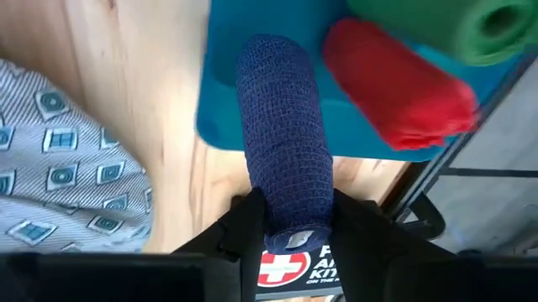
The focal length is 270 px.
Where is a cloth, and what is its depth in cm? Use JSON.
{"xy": [76, 190], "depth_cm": 17.8}
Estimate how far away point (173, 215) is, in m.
0.288
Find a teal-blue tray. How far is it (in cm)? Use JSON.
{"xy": [298, 19], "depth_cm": 19.1}
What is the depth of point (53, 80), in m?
0.180
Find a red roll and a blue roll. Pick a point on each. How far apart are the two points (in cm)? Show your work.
Red roll: at (415, 101), depth ~ 12.3 cm
Blue roll: at (287, 149), depth ~ 10.4 cm
Difference across the image ~ 6.3 cm
Depth difference = 12.3 - 10.4 = 1.9 cm
Total distance = sqrt(difference across the image**2 + depth difference**2) = sqrt(6.3**2 + 1.9**2) = 6.6 cm
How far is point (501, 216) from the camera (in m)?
2.490
